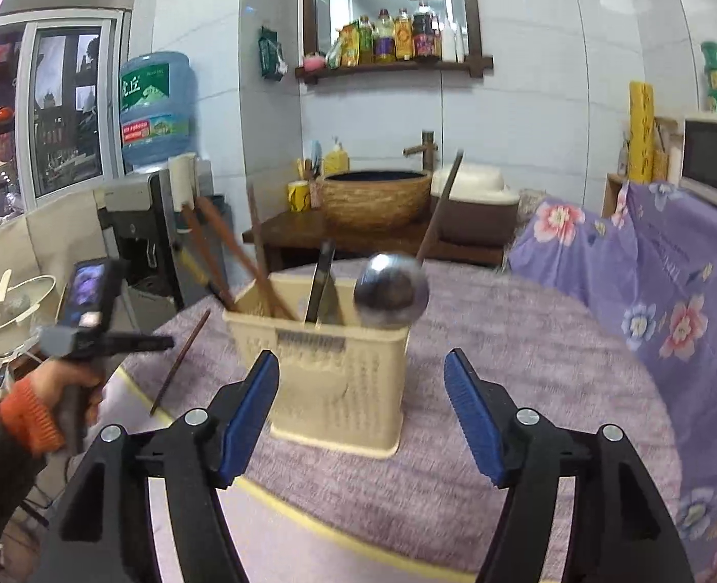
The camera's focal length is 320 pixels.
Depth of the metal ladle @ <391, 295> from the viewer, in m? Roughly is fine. About 0.19 m.
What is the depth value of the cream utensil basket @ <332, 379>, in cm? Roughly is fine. Maybe 23 cm.
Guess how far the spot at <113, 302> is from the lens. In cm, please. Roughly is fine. The depth is 25 cm.
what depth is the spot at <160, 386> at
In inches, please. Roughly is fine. It's 14 in away.
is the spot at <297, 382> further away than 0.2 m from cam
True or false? True.
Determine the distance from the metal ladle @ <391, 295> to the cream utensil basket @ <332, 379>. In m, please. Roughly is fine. I get 0.09 m.
